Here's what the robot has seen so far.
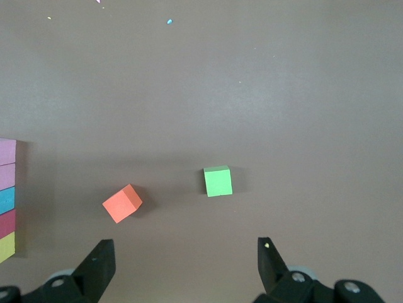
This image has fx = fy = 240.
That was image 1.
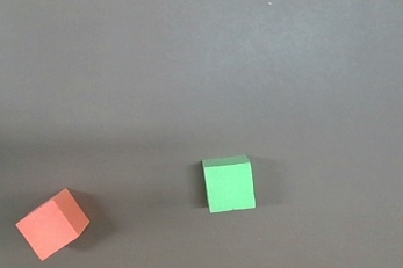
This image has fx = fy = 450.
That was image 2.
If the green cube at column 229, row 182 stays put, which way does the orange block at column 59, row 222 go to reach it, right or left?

Right.

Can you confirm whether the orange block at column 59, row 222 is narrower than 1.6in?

No.

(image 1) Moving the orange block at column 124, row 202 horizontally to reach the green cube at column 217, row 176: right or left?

Right.

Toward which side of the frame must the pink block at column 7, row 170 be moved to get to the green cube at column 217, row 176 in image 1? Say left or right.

Right.

